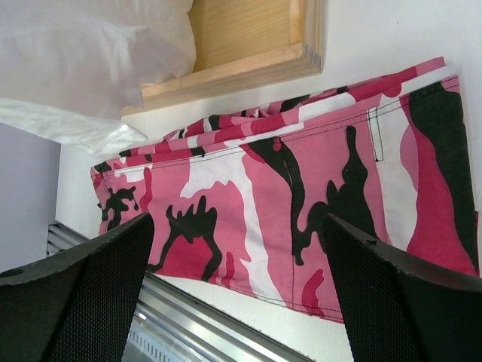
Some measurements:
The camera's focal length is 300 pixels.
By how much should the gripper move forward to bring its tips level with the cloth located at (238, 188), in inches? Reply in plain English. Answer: Close to 5.7 in.
